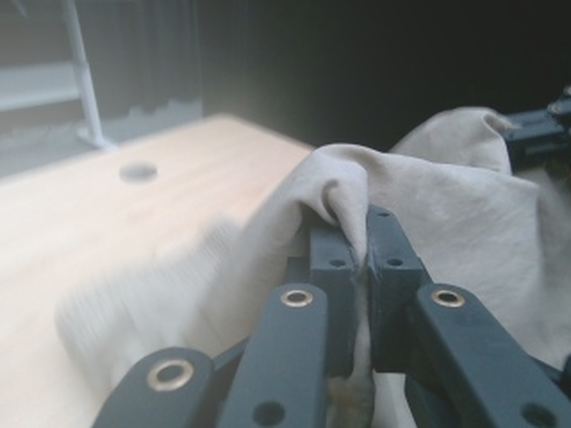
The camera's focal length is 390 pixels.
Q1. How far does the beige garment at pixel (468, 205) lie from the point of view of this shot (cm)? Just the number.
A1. 14.6

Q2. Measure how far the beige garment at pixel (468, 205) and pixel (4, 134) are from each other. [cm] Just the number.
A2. 240.0

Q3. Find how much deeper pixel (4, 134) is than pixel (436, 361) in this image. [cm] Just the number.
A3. 194.8

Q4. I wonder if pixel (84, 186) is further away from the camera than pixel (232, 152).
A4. no

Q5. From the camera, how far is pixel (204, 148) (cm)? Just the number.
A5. 63.3

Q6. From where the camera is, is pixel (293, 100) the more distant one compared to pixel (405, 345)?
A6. yes

